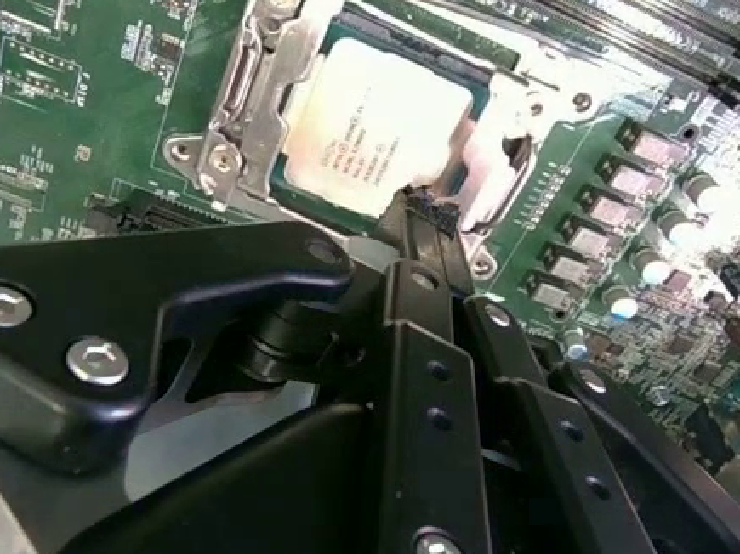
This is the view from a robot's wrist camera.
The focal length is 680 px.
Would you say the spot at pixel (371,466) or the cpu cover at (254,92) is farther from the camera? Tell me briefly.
That would be the cpu cover at (254,92).

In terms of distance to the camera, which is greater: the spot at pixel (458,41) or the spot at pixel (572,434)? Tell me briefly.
Probably the spot at pixel (458,41).

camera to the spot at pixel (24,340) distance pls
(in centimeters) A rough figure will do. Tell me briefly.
7 cm or so.

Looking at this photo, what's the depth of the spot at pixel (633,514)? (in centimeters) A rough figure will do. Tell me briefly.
It's 8 cm away.

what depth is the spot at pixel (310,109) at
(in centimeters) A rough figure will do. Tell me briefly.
It's 17 cm away.

